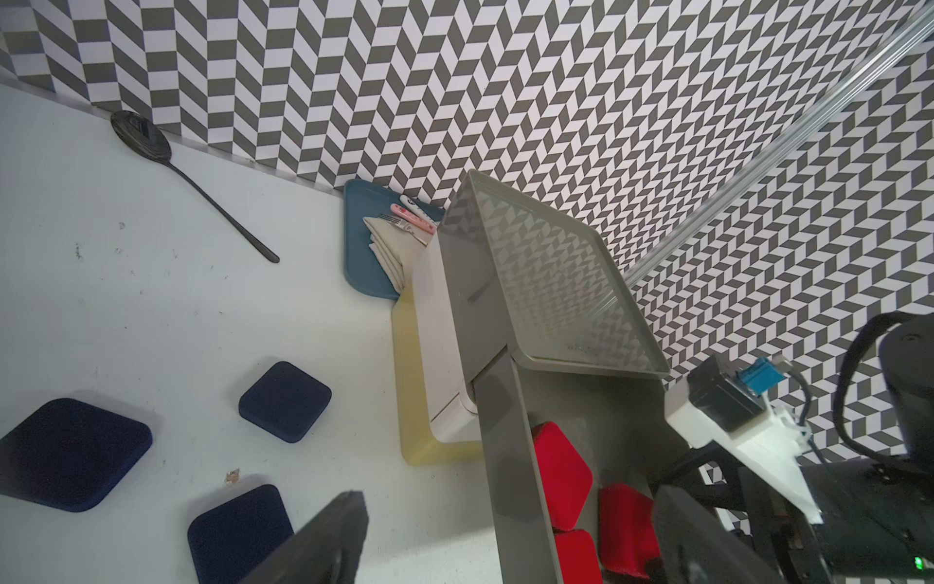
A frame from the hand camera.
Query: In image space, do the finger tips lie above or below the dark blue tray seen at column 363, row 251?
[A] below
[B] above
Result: A
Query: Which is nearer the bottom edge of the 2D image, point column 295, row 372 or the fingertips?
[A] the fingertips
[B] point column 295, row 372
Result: A
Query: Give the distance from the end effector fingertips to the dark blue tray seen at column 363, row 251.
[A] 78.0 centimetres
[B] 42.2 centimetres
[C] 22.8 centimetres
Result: B
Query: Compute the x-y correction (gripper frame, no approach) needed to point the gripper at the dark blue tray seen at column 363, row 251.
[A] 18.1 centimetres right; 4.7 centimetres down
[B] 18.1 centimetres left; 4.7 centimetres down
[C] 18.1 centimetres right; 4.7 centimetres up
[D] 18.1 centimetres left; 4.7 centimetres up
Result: B
